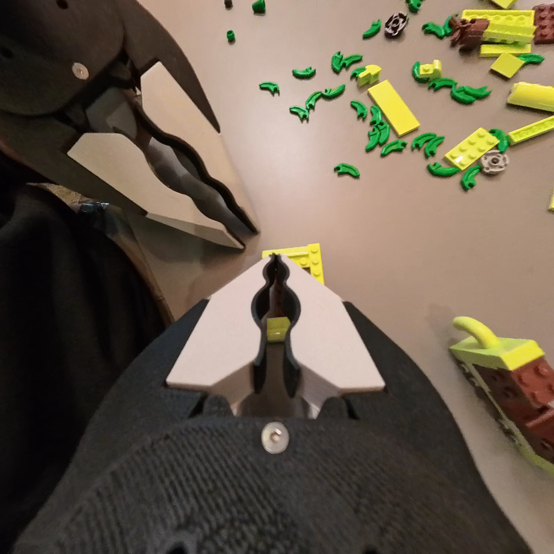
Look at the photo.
true distance point (298,41) to point (281,21) (mm) = 30
closer to viewer point (298,41) vs point (539,452) = point (539,452)
point (540,544) or point (281,21) farther away = point (281,21)
range delta point (408,54) minus point (89,421) (mm) = 57
measured depth of point (11,164) (mm) = 147
